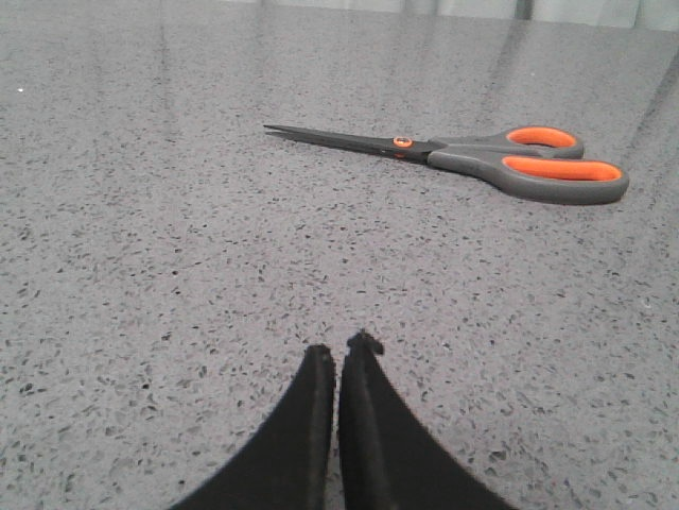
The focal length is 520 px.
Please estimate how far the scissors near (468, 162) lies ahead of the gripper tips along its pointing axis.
Around 7.1 in to go.
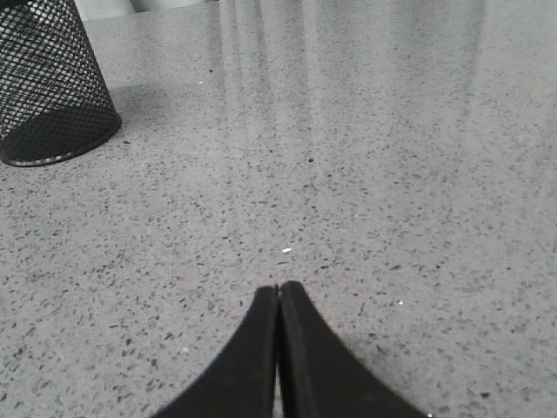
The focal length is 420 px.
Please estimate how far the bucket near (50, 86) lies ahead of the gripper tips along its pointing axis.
Around 6.9 in to go.
